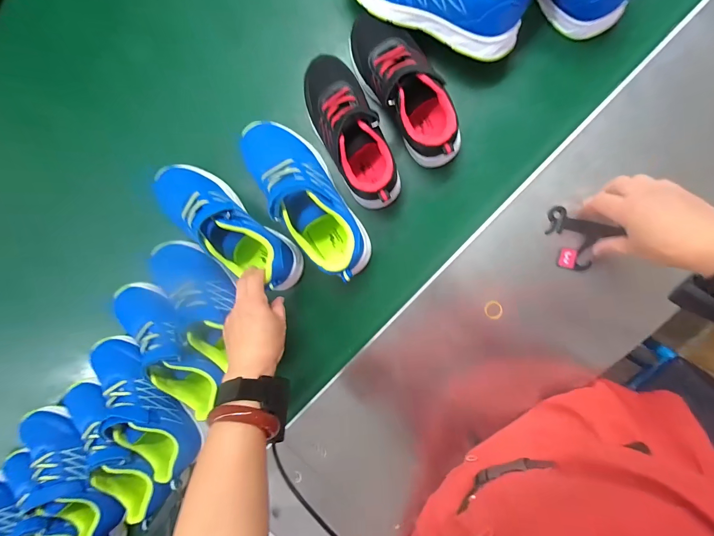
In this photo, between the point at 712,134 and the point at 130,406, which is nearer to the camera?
the point at 712,134

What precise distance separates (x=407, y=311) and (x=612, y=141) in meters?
0.328

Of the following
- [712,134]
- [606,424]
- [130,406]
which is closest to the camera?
[606,424]

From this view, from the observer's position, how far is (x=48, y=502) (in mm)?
505

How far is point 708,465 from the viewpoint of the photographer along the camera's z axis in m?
0.315

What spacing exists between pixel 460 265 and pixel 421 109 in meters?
0.213

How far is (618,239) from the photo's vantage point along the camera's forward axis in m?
0.358

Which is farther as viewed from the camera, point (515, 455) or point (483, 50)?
point (483, 50)

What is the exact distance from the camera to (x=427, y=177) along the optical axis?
46.7 cm

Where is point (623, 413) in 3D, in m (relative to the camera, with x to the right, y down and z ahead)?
(0.296, 0.161, 0.369)

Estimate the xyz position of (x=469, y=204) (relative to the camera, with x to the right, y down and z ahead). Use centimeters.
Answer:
(15.6, -8.8, 46.1)

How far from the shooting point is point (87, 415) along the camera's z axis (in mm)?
512

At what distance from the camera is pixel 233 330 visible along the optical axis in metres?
0.379

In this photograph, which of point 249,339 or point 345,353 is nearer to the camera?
point 249,339

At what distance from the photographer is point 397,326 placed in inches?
18.52

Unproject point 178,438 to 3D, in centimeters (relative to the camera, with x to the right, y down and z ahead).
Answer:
(-27.1, 25.9, 50.4)

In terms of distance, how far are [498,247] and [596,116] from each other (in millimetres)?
189

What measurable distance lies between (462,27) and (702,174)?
0.337 m

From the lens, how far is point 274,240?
1.486 feet

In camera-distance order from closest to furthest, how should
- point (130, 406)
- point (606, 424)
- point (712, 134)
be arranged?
point (606, 424)
point (712, 134)
point (130, 406)

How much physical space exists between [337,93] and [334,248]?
19.8cm

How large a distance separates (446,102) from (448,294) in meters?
0.241

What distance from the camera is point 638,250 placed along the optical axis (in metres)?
0.337
